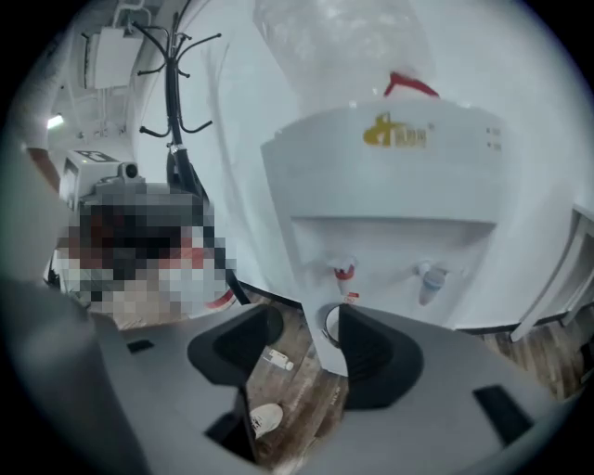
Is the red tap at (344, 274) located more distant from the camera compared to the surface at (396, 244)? yep
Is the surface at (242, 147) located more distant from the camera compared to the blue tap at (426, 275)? yep
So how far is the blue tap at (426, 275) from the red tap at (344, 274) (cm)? 13.1 centimeters
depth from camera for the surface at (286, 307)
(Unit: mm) 879 millimeters
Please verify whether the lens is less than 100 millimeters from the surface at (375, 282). nope
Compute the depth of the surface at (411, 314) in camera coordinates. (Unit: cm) 21.0 centimeters
